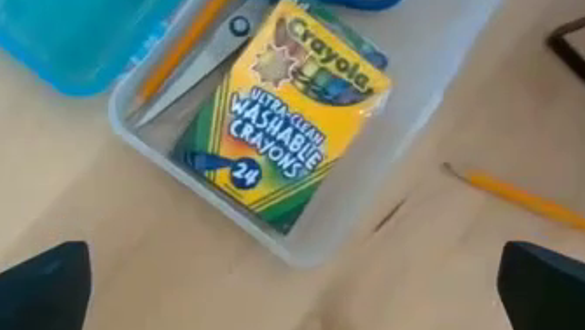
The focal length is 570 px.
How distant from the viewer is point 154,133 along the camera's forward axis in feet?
0.971

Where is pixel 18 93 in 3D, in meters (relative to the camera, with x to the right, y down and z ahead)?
(-0.142, -0.037, 0.281)

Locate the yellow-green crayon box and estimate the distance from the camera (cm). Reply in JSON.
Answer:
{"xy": [290, 116], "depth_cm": 28.4}

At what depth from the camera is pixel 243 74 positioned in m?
0.279

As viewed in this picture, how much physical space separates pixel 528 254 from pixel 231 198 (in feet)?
0.631

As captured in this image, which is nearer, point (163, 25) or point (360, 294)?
point (163, 25)

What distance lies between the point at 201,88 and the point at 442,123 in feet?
0.487

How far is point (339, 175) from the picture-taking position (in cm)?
32.9

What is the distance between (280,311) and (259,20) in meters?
0.162

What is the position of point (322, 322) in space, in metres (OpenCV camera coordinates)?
(0.016, 0.089, 0.321)

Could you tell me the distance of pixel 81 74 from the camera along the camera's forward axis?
0.932 ft

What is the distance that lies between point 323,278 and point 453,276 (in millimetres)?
82

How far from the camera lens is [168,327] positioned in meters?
0.294

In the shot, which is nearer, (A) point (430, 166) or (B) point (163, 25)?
(B) point (163, 25)

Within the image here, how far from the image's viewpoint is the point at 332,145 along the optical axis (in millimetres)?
290

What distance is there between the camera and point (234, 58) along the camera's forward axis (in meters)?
0.283

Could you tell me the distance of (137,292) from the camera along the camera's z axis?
11.45 inches

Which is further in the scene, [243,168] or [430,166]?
[430,166]
